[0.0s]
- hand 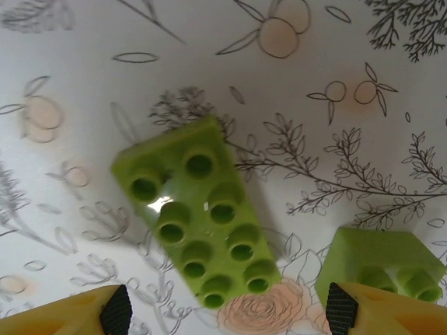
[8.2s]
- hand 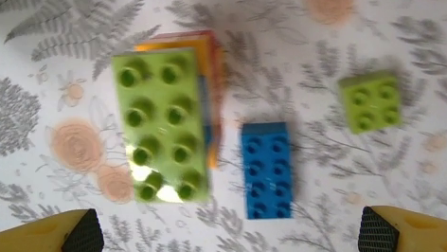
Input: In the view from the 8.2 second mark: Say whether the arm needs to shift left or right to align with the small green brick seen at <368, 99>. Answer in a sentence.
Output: The lateral correction needed for the small green brick seen at <368, 99> is to the right.
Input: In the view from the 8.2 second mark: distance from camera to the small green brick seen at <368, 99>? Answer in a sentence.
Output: The small green brick seen at <368, 99> is at a depth of 22.4cm.
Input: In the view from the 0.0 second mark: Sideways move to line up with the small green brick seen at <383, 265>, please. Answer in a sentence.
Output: The left/right displacement of the small green brick seen at <383, 265> relative to the tool tip is 4.9cm to the right.
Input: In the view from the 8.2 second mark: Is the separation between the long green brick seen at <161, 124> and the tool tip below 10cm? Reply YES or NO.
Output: YES
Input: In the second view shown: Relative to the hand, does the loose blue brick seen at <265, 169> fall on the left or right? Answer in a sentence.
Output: To reach the loose blue brick seen at <265, 169>, the hand has to go right.
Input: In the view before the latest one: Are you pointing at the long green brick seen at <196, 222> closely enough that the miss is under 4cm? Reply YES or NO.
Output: YES
